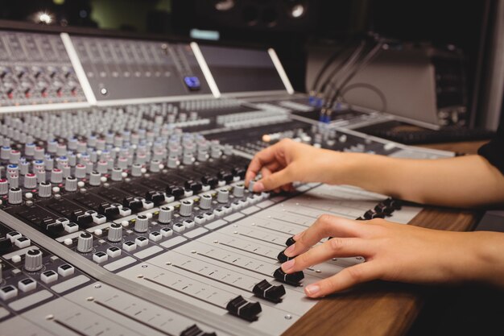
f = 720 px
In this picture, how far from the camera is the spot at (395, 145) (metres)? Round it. About 1.30 metres.
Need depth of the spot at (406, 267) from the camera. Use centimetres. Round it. About 73 centimetres from the camera.
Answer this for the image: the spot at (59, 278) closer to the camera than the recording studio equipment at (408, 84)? yes
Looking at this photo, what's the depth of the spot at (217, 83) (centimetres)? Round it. Maybe 145 centimetres.
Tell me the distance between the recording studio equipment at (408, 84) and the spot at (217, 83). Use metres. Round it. I get 0.50 metres.
